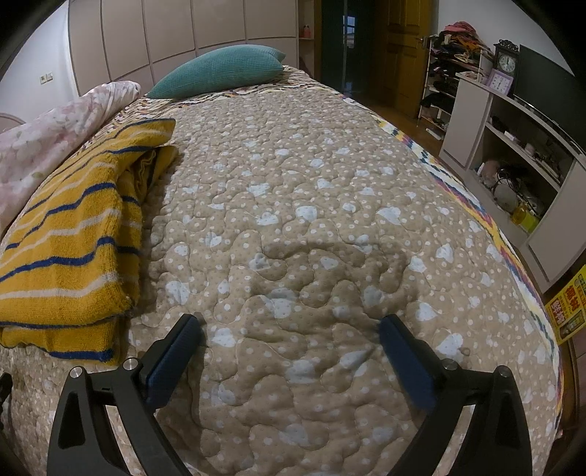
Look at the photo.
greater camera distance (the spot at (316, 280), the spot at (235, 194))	the spot at (235, 194)
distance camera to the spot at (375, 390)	9 centimeters
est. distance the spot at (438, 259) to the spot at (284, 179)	13 centimeters
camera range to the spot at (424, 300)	11 centimeters
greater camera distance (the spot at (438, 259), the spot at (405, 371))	the spot at (438, 259)
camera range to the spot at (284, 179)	18 centimeters
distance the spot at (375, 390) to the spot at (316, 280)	7 centimeters
